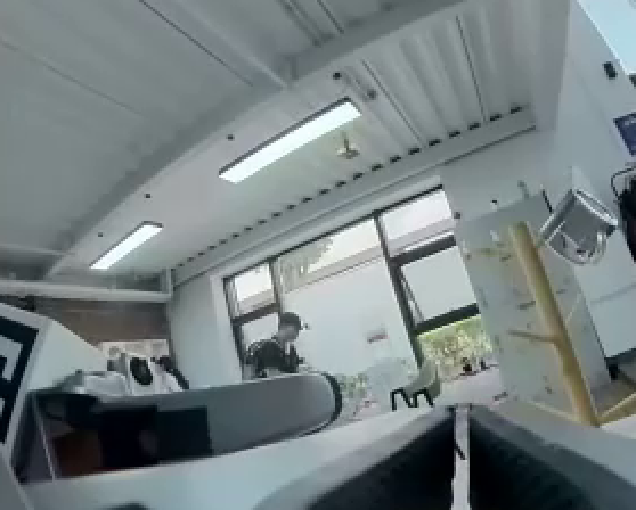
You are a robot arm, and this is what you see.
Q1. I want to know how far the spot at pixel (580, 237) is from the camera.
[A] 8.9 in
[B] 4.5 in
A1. A

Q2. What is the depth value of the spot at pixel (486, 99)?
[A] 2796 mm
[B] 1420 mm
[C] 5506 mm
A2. A

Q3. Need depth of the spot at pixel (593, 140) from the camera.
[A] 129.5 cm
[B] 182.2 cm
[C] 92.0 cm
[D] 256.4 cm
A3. D

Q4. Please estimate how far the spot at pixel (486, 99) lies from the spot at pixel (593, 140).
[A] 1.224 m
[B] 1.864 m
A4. A

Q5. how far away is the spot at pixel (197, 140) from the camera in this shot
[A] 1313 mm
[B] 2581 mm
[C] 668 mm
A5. B

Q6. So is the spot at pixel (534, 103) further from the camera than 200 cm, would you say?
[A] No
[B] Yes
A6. B

